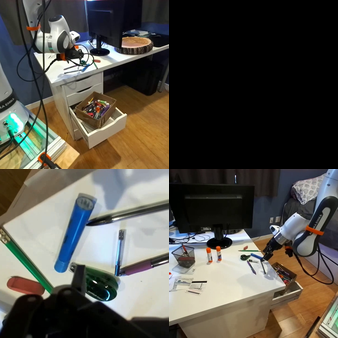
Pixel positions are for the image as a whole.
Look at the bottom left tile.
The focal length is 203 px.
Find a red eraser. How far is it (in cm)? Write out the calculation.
Position in the image: (24, 285)
Edge pixels: (7, 280), (44, 291)
Size in the image = sqrt((44 - 7)^2 + (291 - 280)^2) = 39 px
Physical size ≈ 5.9 cm
Depth = focal length * physical size / size in the image = 203 * 5.9 / 39 = 30.7 cm
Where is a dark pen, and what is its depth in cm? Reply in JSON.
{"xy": [165, 205], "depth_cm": 18.5}
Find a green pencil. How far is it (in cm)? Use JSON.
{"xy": [29, 263], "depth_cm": 28.2}
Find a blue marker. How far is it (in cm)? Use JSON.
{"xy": [73, 235], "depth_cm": 21.6}
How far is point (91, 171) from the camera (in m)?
0.17
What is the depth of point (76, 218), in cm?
19.7
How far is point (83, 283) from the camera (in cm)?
13.6
